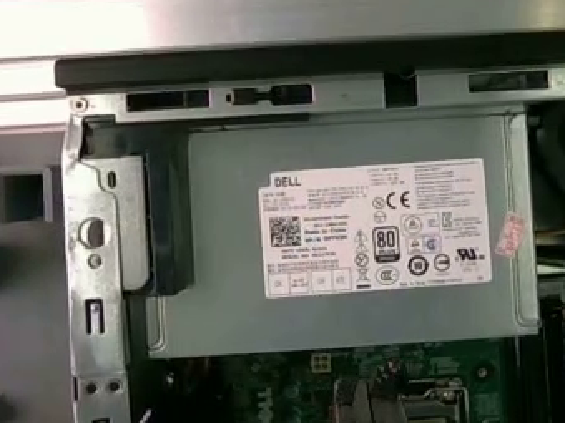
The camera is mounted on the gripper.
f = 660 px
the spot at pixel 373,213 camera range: 223 mm
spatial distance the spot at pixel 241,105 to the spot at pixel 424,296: 89 mm
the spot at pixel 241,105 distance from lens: 213 mm
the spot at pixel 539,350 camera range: 359 mm
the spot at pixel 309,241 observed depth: 225 mm
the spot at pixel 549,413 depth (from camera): 359 mm
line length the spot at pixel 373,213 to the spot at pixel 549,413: 209 mm
